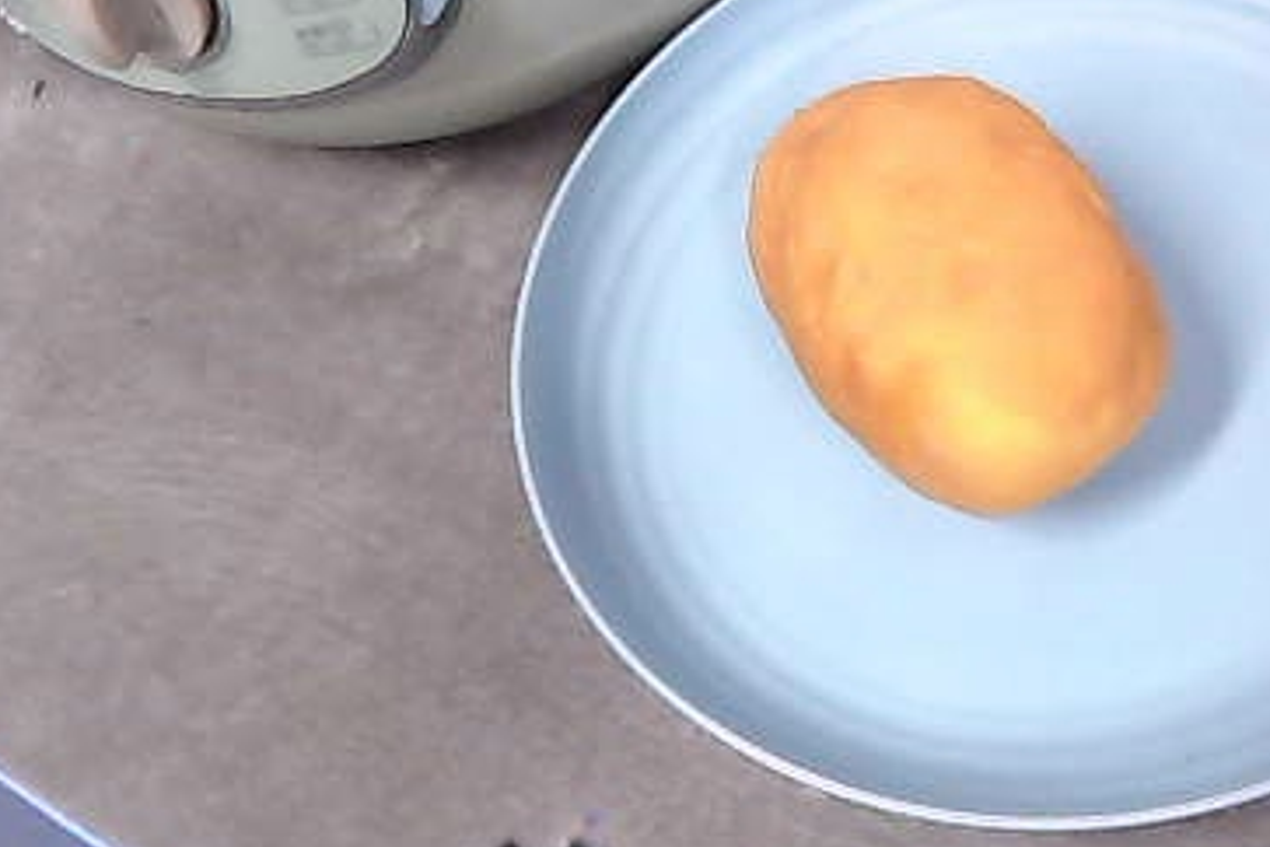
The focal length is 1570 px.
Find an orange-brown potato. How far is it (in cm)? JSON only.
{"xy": [960, 295], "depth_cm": 26.5}
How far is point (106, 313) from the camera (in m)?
0.40
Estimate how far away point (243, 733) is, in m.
0.34
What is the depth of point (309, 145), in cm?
38.0
